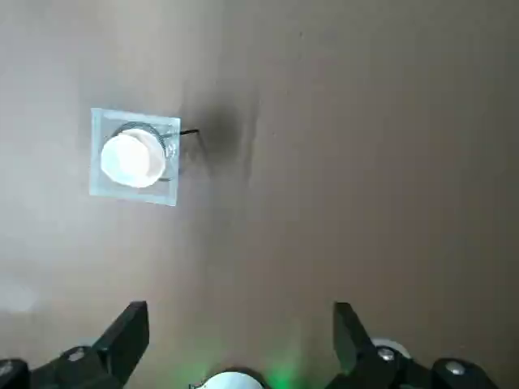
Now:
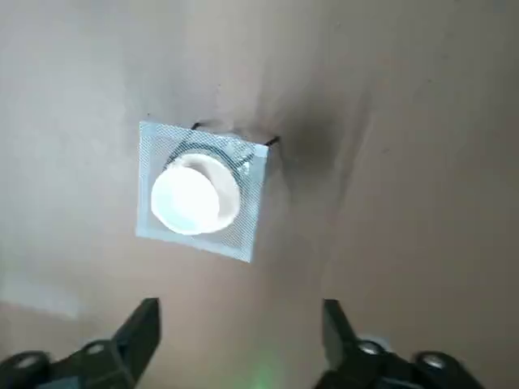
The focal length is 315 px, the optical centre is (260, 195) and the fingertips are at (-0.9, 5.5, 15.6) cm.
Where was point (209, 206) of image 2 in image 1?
[143, 164]
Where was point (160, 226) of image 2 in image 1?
[108, 183]
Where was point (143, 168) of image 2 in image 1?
[95, 140]
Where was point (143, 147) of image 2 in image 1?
[94, 126]
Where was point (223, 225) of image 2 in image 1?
[154, 180]
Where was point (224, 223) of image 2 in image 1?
[155, 178]
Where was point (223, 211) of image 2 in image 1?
[154, 168]
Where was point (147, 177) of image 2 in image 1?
[97, 145]
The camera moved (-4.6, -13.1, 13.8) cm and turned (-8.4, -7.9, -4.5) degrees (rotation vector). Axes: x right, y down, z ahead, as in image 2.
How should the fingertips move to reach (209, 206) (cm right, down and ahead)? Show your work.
Match in image 1: (143, 164)
Lens distortion: small
Corrected for the turn = (143, 164) rotated by (8.4, 7.9, 4.5) degrees = (192, 111)
Disparity in y = 111 - 206 = -95 px
Pixels from centre = 111 - 195 = -84 px
Depth = (focal length * move down - pixels from centre * move ahead) / disparity = (315 * (-13.1) - (-84) * 13.8) / (-95) = (-4126.5 - (-1159.2)) / (-95) = -2967.3 / (-95) = 31.2 cm
Right of the camera = (x - centre x) * depth / focal length = (209 - 260) * 31.2 / 315 = -5.1 cm
Down from the camera = (y - centre y) * depth / focal length = (206 - 195) * 31.2 / 315 = 1.1 cm
Offset = (right, down, depth) - fingertips = (-5.1, 1.1, 31.2) - (-0.9, 5.5, 15.6) = (-4.2, -4.4, 15.6) cm
Between the fingers? no
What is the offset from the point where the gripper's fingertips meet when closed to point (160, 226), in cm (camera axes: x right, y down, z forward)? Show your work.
Match in image 1: (108, 183)
Lens distortion: small
Corrected for the turn = (108, 183) rotated by (8.4, 7.9, 4.5) degrees = (159, 128)
Disparity in y = 128 - 226 = -98 px
Pixels from centre = 128 - 195 = -67 px
Depth = (focal length * move down - pixels from centre * move ahead) / disparity = (315 * (-13.1) - (-67) * 13.8) / (-98) = (-4126.5 - (-924.6)) / (-98) = -3201.9 / (-98) = 32.7 cm
Right of the camera = (x - centre x) * depth / focal length = (160 - 260) * 32.7 / 315 = -10.4 cm
Down from the camera = (y - centre y) * depth / focal length = (226 - 195) * 32.7 / 315 = 3.2 cm
Offset = (right, down, depth) - fingertips = (-10.4, 3.2, 32.7) - (-0.9, 5.5, 15.6) = (-9.5, -2.3, 17.1) cm
Between the fingers? no
